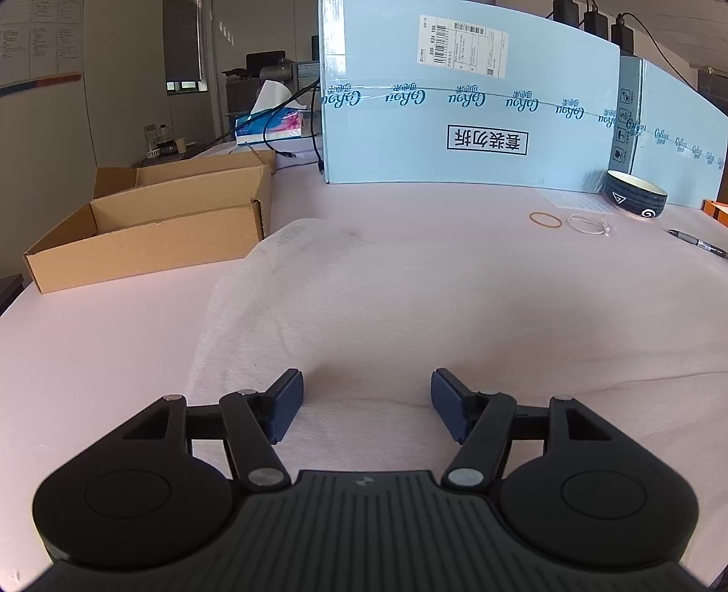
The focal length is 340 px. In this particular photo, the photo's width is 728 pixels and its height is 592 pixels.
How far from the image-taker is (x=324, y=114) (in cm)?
41.0

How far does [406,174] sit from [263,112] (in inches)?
14.29

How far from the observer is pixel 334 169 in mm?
455

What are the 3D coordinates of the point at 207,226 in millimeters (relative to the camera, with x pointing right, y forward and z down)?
(-132, 261, -59)

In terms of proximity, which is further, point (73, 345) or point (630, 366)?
point (73, 345)

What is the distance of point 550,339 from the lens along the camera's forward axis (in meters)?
0.194

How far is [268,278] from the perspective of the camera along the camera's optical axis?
0.854 feet

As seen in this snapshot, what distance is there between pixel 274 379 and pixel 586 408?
0.483 ft

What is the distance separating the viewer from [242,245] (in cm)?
28.0

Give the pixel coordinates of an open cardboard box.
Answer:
(150, 223)

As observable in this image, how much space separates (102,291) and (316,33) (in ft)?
13.588

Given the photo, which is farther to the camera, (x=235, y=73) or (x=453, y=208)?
(x=235, y=73)

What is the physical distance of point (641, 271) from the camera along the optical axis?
26.3 centimetres

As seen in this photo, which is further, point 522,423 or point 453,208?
point 453,208

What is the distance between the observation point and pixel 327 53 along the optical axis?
1.179ft

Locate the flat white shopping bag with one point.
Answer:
(364, 296)

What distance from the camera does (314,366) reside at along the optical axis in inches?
7.22

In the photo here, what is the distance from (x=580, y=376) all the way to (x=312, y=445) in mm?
152

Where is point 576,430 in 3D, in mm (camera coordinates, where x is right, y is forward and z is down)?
(60, 78, 38)
